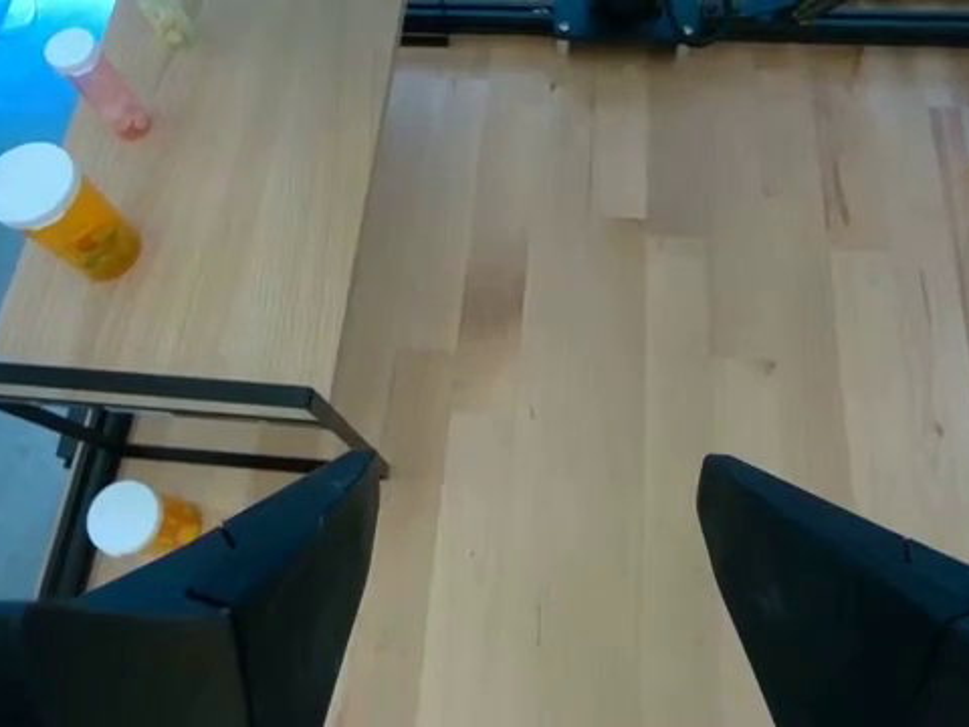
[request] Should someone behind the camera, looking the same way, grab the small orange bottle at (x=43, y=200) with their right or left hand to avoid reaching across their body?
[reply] left
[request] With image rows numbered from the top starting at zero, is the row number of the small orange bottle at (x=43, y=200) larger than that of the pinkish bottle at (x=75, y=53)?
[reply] yes
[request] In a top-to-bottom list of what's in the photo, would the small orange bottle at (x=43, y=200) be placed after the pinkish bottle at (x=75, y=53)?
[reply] yes
